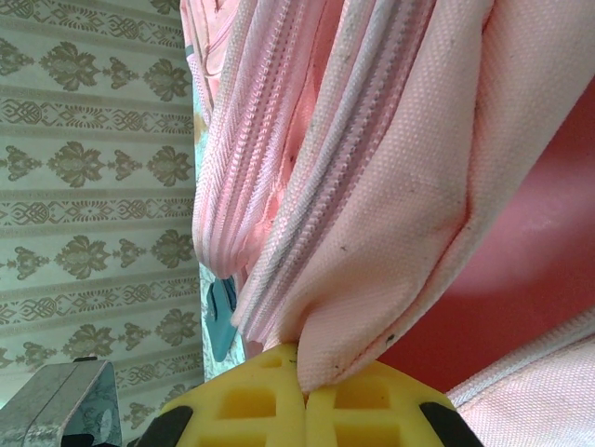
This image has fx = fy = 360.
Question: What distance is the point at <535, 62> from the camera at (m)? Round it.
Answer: 0.06

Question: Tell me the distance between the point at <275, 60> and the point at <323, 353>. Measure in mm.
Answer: 82

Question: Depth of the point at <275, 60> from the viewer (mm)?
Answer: 106

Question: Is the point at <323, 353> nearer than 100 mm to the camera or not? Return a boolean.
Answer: True

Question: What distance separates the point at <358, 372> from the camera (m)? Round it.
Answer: 0.07

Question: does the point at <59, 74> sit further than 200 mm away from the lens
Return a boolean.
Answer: True

